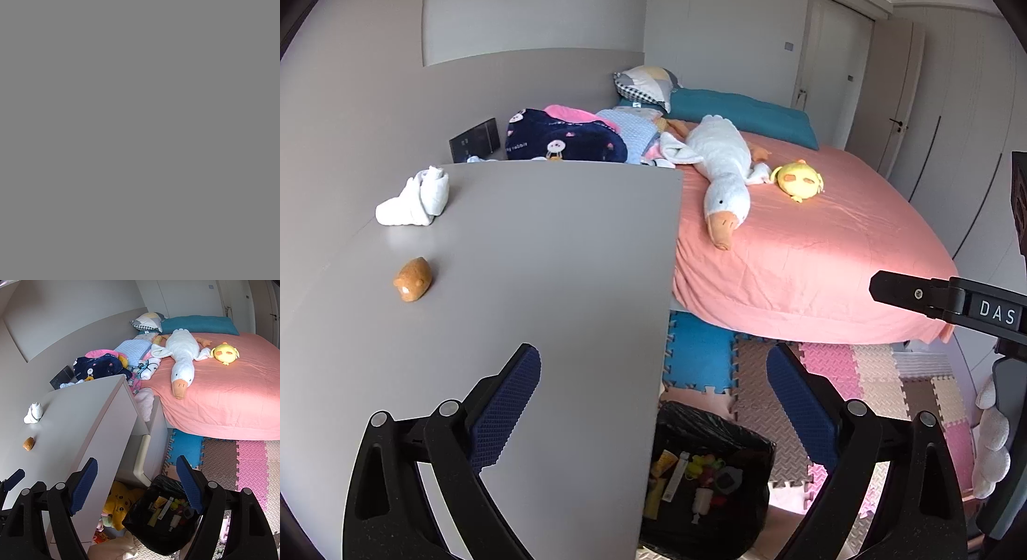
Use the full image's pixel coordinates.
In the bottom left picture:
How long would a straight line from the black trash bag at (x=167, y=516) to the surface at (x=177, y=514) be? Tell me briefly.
About 66 mm.
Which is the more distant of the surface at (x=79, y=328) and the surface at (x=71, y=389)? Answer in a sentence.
The surface at (x=79, y=328) is further away.
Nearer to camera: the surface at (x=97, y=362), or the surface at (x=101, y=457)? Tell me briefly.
Closer: the surface at (x=101, y=457)
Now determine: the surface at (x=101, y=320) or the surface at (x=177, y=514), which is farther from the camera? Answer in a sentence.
The surface at (x=101, y=320) is further.
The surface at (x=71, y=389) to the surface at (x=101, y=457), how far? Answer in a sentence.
My estimate is 312 mm.
